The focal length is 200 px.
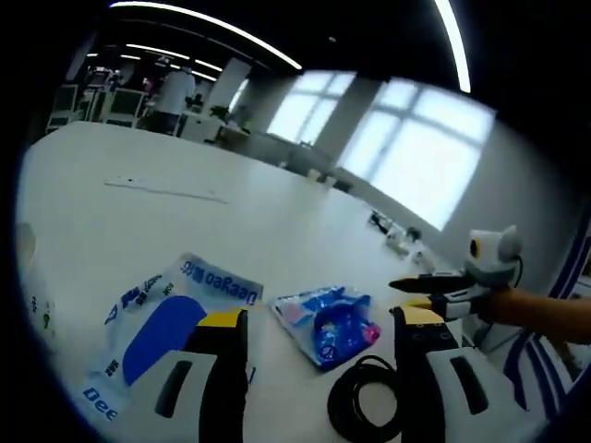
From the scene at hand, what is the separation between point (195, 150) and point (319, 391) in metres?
0.806

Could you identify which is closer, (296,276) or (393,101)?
(296,276)

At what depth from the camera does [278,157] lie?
2.150 meters

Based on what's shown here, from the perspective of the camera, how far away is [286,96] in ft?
12.416

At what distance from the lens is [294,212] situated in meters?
0.551

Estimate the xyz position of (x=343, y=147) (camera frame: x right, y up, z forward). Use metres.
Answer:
(0.443, 1.186, 2.741)

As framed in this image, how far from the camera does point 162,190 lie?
0.956 ft

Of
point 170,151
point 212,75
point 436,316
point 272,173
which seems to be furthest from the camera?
point 212,75

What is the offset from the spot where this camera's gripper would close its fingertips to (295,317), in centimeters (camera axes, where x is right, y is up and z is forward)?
(-1.7, -4.9, 7.2)

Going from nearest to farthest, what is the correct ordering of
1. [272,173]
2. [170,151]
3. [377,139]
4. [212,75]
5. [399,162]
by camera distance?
[170,151]
[272,173]
[399,162]
[377,139]
[212,75]

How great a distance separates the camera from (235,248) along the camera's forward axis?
278mm

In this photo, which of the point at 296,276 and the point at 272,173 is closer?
the point at 296,276

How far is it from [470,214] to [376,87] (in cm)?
231.1

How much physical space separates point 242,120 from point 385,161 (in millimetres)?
4144

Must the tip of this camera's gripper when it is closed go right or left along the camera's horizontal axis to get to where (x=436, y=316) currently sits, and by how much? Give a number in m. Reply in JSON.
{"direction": "right", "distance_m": 0.071}

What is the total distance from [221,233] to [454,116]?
106.49 inches

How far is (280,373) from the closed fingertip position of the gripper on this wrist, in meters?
0.092

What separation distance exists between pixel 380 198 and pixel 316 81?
291.5cm

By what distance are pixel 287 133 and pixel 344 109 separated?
133.7cm

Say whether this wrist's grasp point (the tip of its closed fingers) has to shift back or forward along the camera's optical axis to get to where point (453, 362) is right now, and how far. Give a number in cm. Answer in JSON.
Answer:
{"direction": "back", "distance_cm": 7.7}

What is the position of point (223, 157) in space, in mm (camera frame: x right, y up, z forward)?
(-384, 291, 723)

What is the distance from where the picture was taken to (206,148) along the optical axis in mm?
728

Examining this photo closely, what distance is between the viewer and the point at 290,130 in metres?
3.568

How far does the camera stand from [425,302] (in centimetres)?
17.8

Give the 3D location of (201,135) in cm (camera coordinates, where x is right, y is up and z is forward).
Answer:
(-166.7, 135.2, 232.1)

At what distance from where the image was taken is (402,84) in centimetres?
211.2

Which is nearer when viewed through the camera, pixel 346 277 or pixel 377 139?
pixel 346 277
